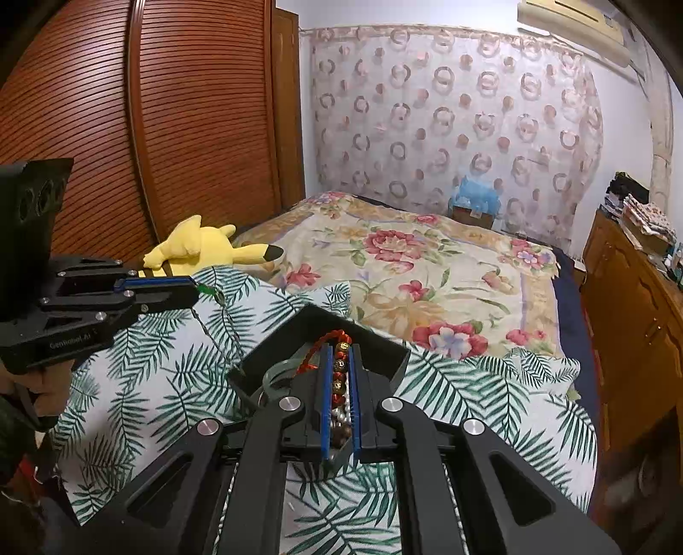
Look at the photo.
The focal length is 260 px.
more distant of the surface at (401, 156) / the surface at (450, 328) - the surface at (401, 156)
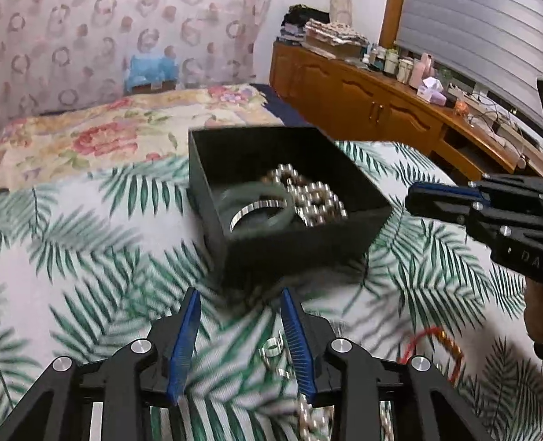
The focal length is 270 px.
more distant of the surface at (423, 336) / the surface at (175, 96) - the surface at (175, 96)
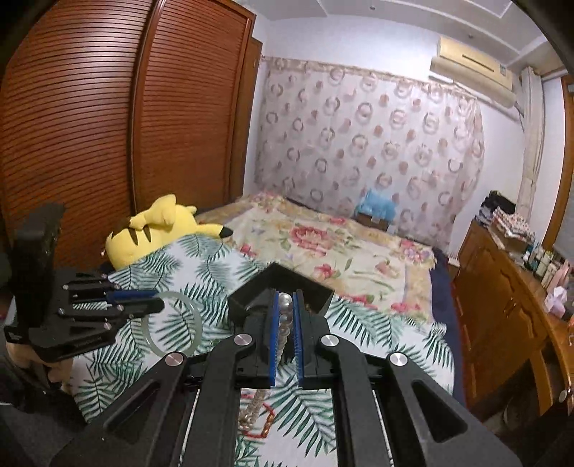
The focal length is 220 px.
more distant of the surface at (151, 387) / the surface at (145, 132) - the surface at (145, 132)
